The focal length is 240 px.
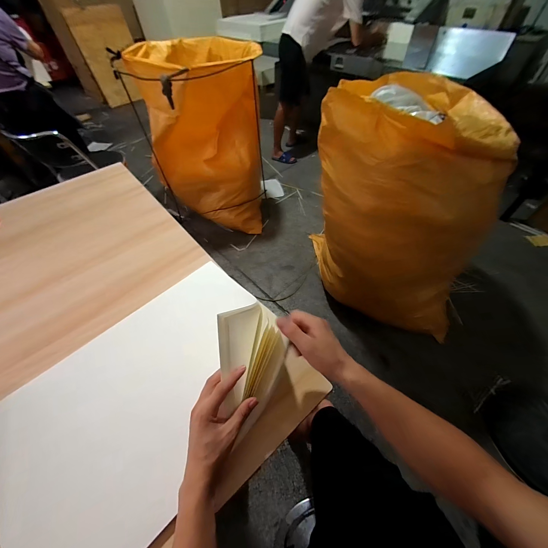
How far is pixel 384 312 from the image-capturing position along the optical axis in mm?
1390

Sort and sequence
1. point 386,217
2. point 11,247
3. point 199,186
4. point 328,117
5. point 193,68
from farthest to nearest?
point 199,186 → point 193,68 → point 386,217 → point 328,117 → point 11,247

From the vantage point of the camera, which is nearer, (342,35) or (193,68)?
(193,68)

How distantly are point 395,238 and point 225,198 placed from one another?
3.948 ft

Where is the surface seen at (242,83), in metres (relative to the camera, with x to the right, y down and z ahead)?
(-0.175, -1.072, 1.358)

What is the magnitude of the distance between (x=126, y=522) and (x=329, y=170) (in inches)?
47.97

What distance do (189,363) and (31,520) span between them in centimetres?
32.9

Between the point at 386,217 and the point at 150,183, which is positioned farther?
the point at 150,183

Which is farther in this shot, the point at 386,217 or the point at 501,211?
the point at 501,211

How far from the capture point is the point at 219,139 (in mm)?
1614

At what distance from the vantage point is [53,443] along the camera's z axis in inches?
17.18

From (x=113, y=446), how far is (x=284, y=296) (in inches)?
44.06

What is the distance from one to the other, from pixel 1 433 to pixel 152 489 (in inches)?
11.14

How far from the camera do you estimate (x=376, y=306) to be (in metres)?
1.38

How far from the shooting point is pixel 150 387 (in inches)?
22.51

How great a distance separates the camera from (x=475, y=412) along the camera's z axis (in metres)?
1.08

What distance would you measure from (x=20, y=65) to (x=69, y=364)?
6.640ft

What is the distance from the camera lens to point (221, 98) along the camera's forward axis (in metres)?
1.44

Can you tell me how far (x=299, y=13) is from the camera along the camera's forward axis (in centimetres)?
189.8

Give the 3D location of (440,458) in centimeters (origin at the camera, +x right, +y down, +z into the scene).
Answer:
(21.0, 23.2, 30.4)

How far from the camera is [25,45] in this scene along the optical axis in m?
1.44

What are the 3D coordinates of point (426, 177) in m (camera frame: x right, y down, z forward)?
(0.526, -0.335, 0.834)

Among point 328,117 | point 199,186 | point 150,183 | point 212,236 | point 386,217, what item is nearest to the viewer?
point 328,117
